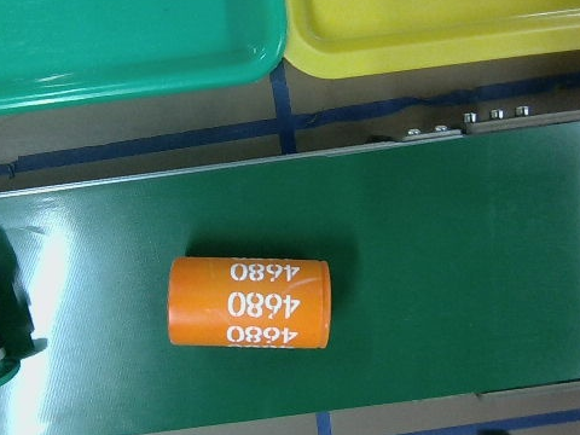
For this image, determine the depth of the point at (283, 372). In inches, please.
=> Its depth is about 12.7 in.
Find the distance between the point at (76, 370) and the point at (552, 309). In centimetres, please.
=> Around 27.4 cm.
